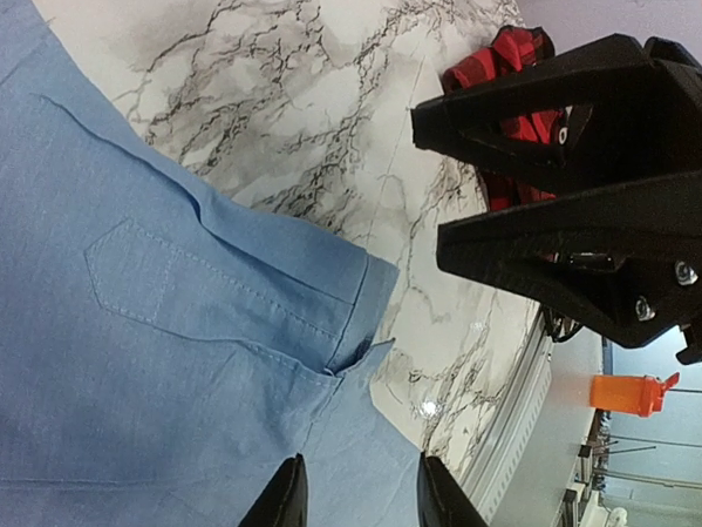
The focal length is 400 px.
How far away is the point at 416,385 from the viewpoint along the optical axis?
242 mm

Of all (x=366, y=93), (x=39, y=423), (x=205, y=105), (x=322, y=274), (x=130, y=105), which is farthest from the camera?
(x=366, y=93)

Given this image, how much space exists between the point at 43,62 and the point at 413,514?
1.067ft

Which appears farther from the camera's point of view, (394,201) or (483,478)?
(483,478)

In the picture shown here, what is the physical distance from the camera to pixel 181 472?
0.433ft

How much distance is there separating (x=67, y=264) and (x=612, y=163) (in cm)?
19.4

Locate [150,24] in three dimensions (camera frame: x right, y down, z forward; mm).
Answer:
(-81, -96, 125)

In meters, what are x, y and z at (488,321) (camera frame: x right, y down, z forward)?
(0.114, 0.048, 0.314)

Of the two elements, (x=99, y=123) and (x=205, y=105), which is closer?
(x=99, y=123)

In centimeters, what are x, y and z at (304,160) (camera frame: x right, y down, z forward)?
(-2.2, -4.9, 18.3)

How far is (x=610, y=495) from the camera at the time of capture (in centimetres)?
306.7

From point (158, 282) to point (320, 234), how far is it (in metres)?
0.07

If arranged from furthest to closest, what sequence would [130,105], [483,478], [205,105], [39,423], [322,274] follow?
[483,478], [322,274], [205,105], [130,105], [39,423]

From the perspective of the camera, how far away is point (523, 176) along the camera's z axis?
133 millimetres

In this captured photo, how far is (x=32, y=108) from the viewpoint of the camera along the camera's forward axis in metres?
0.10

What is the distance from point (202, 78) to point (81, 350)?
0.12 metres

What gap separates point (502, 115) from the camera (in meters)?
0.11

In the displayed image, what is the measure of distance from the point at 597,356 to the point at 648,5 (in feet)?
2.24

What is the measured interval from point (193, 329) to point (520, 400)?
0.36 meters

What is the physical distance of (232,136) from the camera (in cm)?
15.6

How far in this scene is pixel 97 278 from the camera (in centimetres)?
11.5

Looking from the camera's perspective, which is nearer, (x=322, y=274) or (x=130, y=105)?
(x=130, y=105)

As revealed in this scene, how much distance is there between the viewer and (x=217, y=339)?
14.5 centimetres
